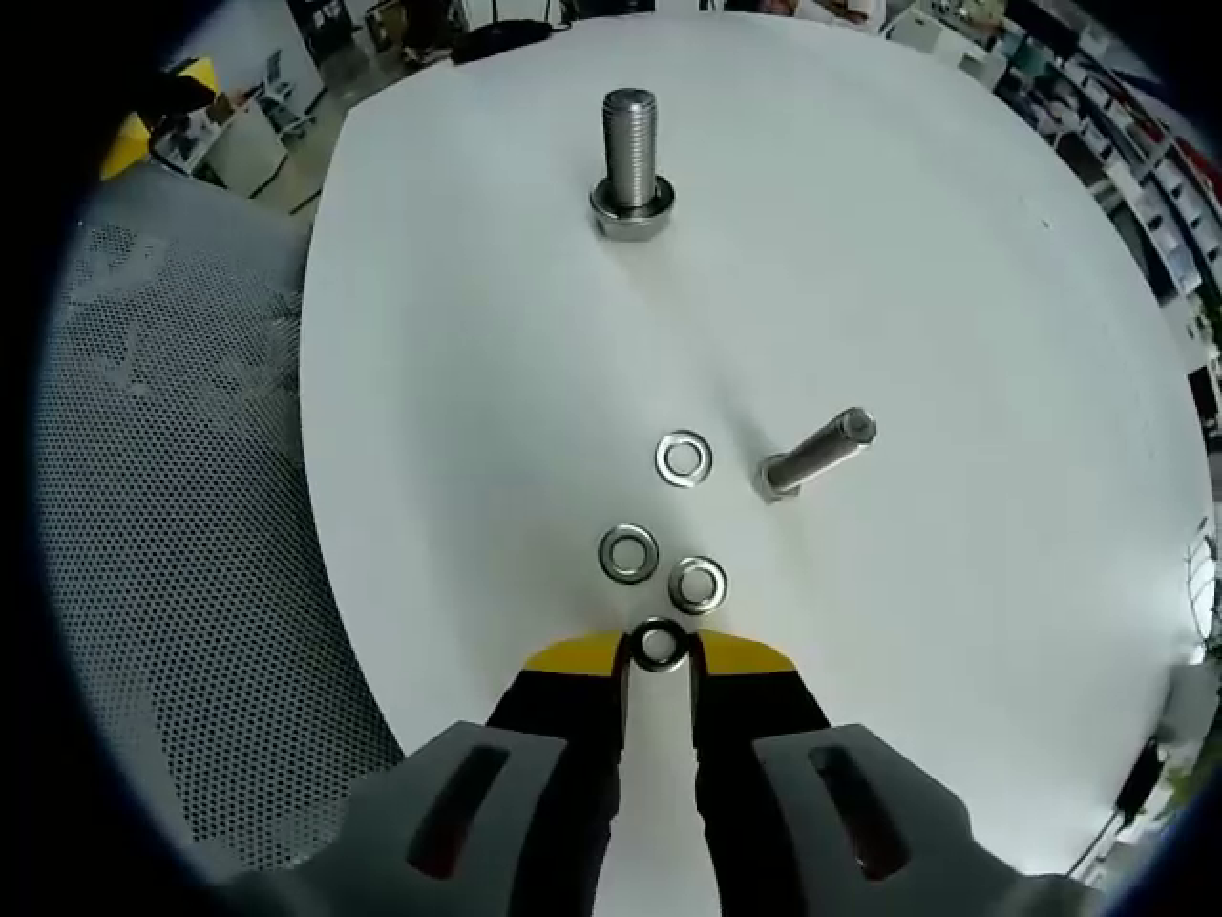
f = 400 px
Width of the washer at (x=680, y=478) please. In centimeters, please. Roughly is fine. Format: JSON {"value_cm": 2}
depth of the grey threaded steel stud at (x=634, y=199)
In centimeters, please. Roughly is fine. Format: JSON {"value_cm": 14}
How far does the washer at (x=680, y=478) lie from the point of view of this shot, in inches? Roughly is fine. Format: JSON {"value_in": 5}
